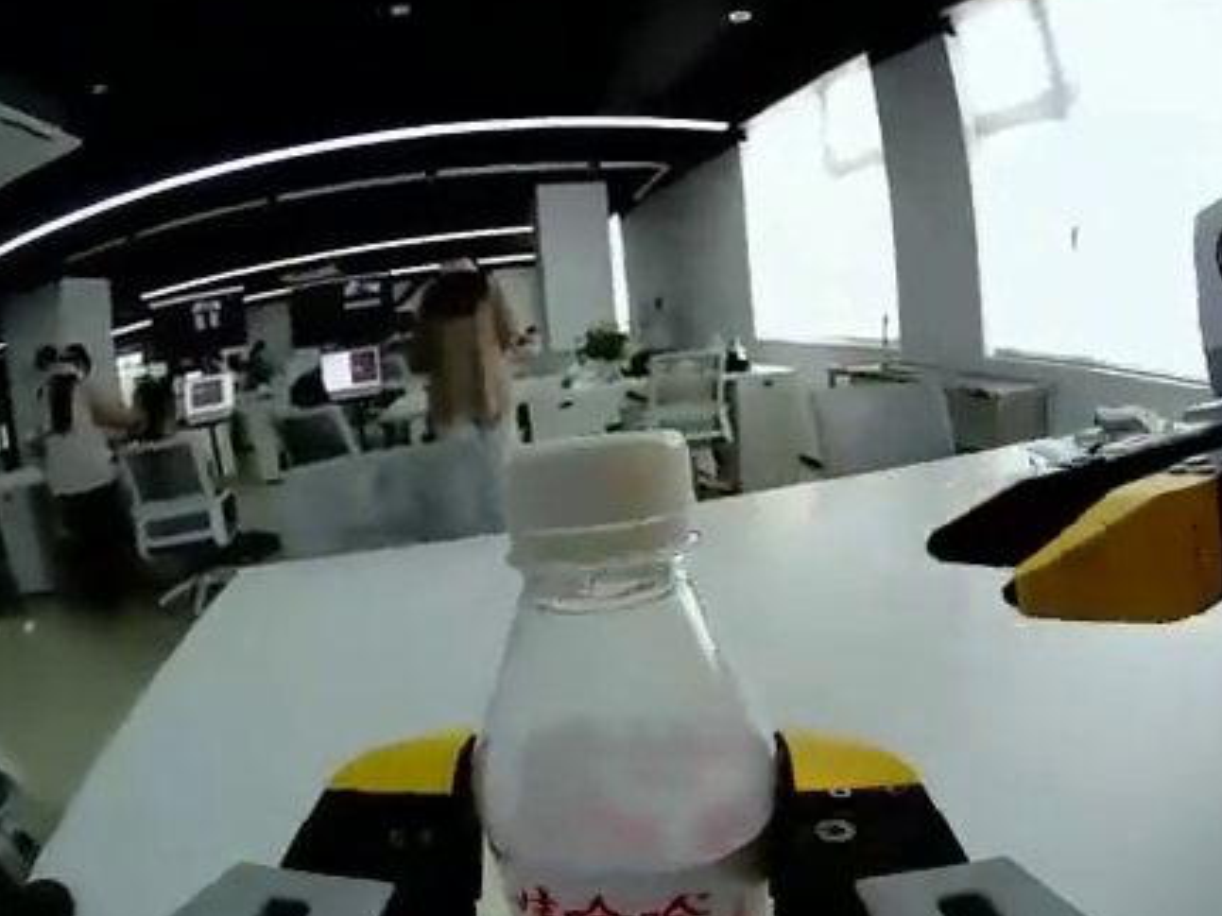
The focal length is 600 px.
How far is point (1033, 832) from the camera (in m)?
0.301
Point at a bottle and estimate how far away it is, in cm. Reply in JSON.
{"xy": [628, 761], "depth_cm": 8.0}
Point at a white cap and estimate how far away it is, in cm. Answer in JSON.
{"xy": [591, 500], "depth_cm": 8.8}
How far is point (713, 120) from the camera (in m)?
3.980
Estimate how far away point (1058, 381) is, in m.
2.048
